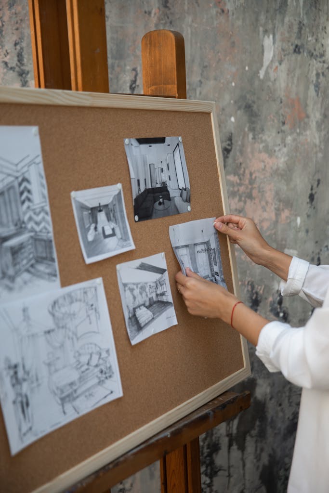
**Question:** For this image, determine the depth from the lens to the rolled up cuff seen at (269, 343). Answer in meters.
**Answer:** The depth is 1.426 m.

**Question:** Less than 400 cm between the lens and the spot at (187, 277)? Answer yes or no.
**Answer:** yes

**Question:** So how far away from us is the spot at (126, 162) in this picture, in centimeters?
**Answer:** About 142.9 cm from the camera.

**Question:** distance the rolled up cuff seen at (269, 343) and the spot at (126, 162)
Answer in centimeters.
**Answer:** About 46.3 cm apart.

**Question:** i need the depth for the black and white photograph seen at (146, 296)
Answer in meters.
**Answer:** 1.456 m from the camera.

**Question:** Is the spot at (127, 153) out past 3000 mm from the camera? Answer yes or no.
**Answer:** no

